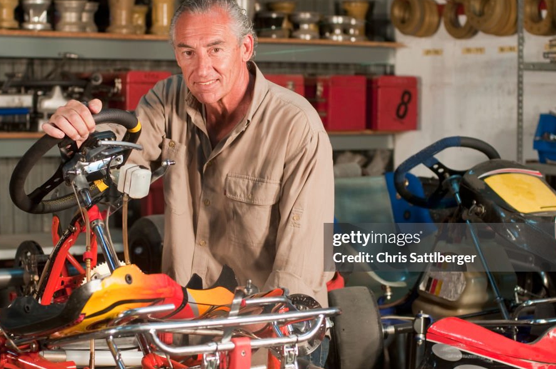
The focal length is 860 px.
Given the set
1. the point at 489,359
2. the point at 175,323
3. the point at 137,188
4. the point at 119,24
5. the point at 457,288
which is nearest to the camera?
the point at 175,323

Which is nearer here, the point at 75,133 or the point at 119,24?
the point at 75,133

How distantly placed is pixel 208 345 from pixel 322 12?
4581 millimetres

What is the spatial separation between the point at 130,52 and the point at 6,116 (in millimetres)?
774

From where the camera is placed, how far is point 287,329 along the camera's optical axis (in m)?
1.65

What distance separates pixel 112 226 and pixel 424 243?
2042mm

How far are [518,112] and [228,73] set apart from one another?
9.31 ft

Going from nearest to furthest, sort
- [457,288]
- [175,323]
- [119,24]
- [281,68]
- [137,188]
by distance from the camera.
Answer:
1. [175,323]
2. [137,188]
3. [457,288]
4. [119,24]
5. [281,68]

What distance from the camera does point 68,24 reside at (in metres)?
4.59

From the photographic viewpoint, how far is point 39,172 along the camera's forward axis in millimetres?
4981

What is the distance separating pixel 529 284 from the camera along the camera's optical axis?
3104 mm

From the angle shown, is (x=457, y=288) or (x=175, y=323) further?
(x=457, y=288)

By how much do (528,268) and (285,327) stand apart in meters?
1.64

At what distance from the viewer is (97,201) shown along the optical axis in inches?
72.9

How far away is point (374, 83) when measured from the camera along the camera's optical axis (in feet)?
18.0

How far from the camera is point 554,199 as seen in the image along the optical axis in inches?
117

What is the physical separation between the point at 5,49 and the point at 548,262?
3.03 meters

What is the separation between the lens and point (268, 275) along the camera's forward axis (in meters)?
2.21

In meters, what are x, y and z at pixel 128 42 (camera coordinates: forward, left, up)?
(4.82, 0.84, 0.80)

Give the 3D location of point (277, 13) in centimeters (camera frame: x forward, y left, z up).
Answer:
(521, 0, 104)

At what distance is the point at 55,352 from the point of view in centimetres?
220

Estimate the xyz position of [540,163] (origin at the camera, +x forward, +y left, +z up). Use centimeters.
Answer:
(404, -123, 10)
